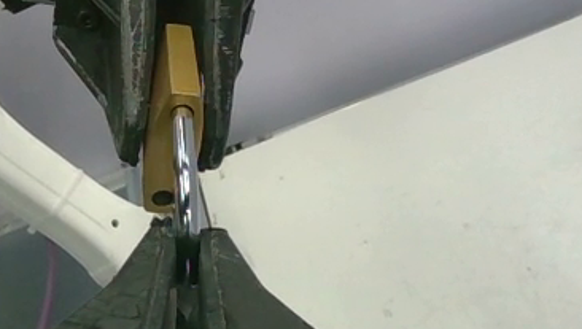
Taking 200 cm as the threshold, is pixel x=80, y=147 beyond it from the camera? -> No.
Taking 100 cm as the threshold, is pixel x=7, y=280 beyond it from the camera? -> No.
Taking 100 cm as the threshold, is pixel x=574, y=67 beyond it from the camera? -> No.
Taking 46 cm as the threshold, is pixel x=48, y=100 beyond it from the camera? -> Yes.
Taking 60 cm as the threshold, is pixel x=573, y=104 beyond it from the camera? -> Yes.
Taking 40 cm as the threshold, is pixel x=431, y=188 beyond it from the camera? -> Yes.
